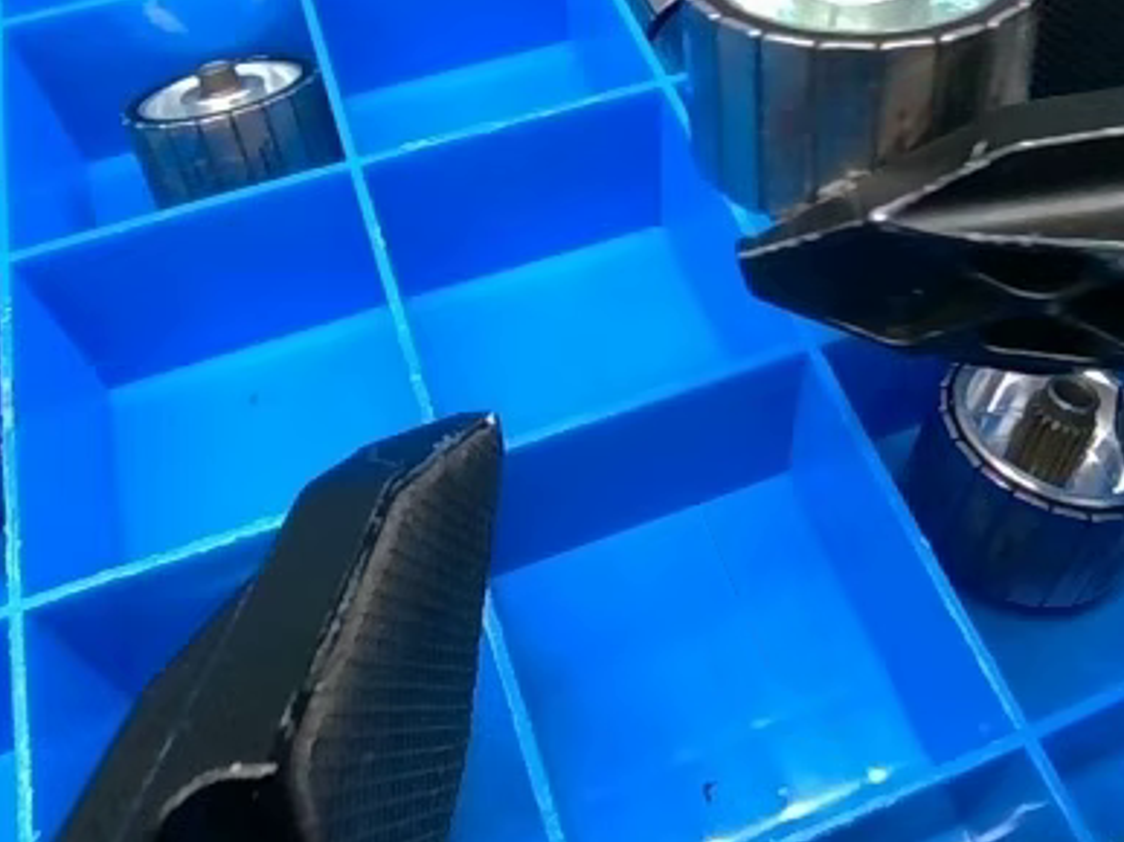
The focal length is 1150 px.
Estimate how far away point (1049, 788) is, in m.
0.12
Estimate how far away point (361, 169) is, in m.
0.18
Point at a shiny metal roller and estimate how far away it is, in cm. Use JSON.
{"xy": [852, 39], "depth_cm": 10.0}
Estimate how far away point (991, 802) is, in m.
0.13
